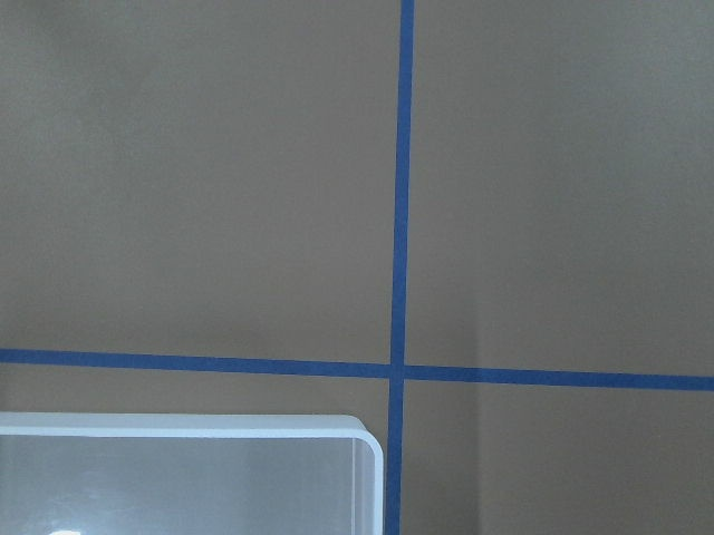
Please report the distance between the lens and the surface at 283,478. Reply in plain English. Approximately 358 millimeters.
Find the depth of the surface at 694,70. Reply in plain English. It's about 395 millimeters away.
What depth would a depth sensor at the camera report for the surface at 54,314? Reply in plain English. The depth is 373 millimeters.
